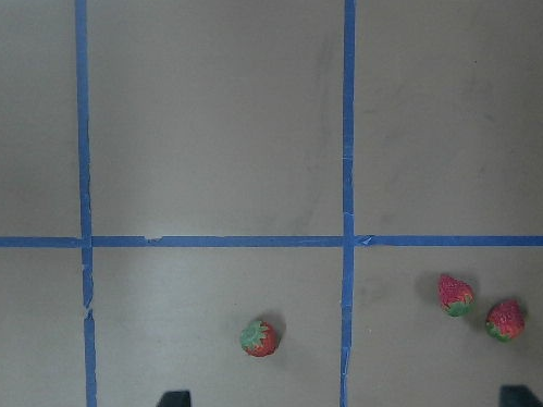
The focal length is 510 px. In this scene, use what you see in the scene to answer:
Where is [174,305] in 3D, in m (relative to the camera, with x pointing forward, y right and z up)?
(0.476, -0.090, -0.095)

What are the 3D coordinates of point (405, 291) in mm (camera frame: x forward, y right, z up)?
(462, 124, -82)

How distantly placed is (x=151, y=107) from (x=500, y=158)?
0.318 m

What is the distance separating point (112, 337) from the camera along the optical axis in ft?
1.578

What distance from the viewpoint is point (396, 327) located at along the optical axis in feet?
1.524

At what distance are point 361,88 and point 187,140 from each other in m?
0.164

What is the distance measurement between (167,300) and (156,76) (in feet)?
0.671

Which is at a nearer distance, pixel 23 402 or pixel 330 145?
pixel 330 145

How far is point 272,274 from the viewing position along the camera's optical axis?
468 mm

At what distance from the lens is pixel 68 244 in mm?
477

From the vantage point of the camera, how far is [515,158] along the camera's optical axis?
17.61 inches

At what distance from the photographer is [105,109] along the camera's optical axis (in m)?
0.468

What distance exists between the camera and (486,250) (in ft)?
1.491

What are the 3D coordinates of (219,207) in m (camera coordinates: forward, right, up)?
(0.467, -0.048, -0.004)

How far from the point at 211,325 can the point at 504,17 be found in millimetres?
385

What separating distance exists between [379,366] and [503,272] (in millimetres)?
145

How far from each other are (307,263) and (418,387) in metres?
0.159

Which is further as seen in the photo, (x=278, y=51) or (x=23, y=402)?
(x=23, y=402)

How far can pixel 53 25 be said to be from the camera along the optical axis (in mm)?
466

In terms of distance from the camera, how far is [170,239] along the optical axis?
1.549 feet
